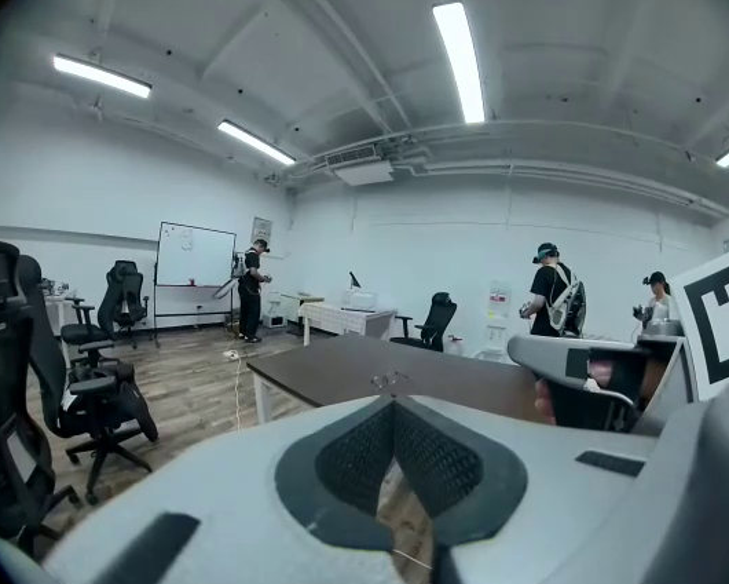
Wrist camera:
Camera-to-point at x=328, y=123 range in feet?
9 feet.
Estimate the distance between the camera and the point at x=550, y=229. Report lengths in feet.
7 feet.
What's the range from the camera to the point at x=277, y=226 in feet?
14 feet.
